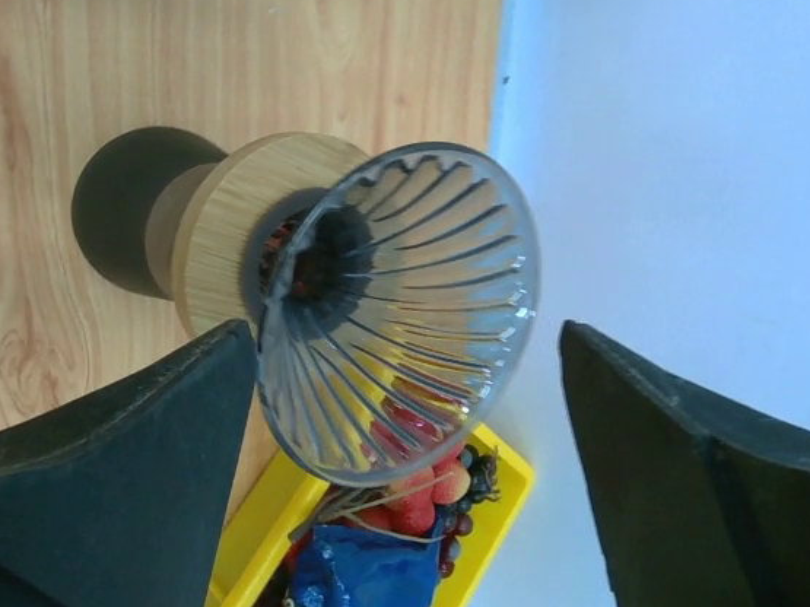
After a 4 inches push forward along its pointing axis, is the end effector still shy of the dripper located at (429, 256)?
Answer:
no
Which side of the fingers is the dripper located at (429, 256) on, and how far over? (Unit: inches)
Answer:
right: 0.5
